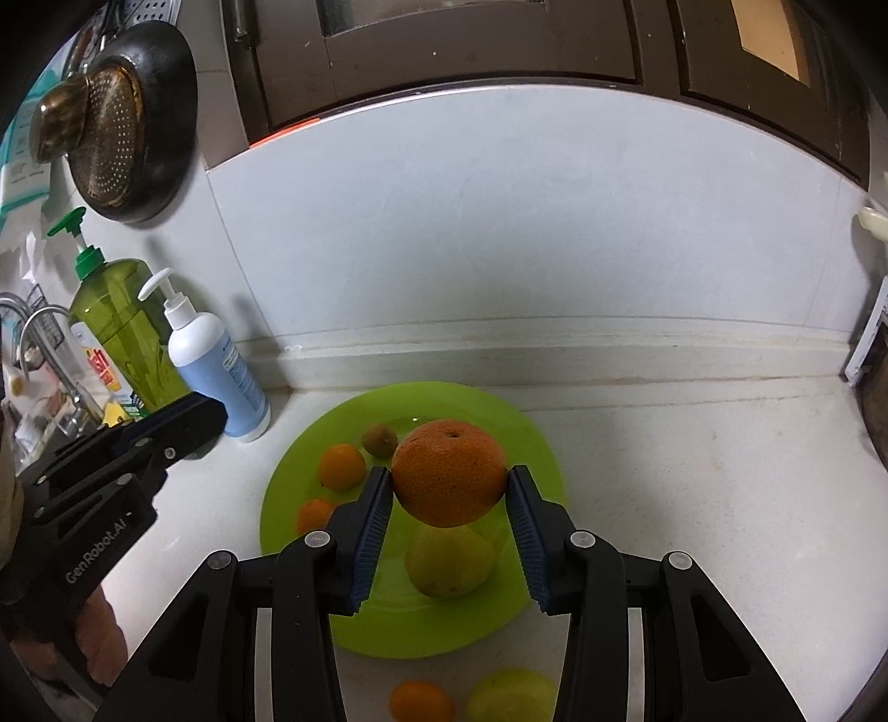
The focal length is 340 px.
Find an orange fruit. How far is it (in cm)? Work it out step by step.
Position in the image: (448, 470)
Opposite edges: (392, 477), (507, 468)
Span in pixels = √((507 - 392)² + (477 - 468)²) = 115 px
Actual span ≈ 3.9 cm
Depth = focal length · actual span / span in pixels = 340 · 3.9 / 115 = 11.5 cm
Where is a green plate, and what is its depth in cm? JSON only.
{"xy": [399, 622], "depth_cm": 16.5}
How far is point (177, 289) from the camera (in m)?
0.286
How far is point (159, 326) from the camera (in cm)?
23.2
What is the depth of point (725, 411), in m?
0.246
